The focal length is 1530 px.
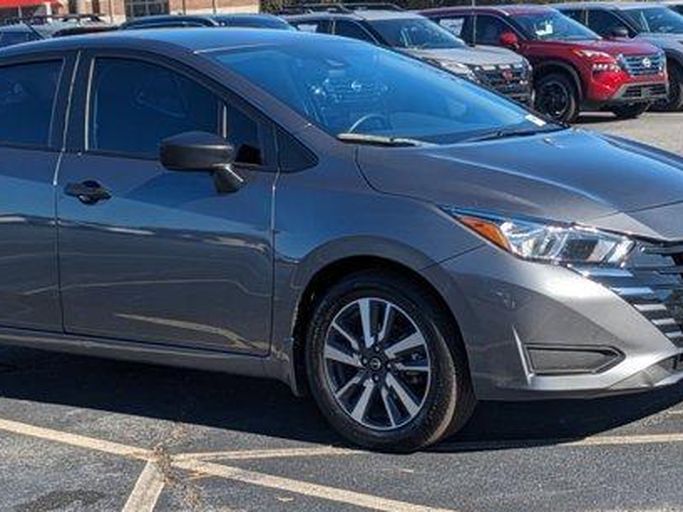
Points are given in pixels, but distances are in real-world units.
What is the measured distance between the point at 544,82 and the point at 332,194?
16963 millimetres

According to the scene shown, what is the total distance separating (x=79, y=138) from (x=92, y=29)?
1420 centimetres

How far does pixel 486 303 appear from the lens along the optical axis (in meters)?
5.66

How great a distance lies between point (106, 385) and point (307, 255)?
1.93m

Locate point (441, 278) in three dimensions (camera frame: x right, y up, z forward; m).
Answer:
(0.37, -0.08, 5.74)

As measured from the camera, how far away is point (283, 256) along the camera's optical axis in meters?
6.09

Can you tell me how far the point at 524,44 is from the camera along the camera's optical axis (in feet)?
74.7

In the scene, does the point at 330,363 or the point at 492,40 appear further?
the point at 492,40

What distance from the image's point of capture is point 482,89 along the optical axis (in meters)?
7.44

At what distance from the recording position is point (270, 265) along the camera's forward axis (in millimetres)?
6128

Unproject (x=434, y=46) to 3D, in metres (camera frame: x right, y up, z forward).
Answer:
(1.28, 2.89, 21.04)

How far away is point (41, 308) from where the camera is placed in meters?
6.87

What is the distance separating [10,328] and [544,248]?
8.81 ft

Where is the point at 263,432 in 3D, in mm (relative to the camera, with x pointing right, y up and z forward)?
(-332, -752, 6518)

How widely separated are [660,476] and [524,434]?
78cm

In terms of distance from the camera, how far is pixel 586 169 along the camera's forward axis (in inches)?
238

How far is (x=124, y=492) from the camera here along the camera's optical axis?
5756 millimetres

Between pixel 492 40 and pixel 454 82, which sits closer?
pixel 454 82

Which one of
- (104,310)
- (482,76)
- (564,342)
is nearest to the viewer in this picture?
(564,342)

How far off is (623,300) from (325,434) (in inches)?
58.2

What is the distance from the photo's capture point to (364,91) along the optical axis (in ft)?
22.0

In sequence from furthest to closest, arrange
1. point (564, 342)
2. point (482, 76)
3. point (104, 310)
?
point (482, 76) > point (104, 310) > point (564, 342)
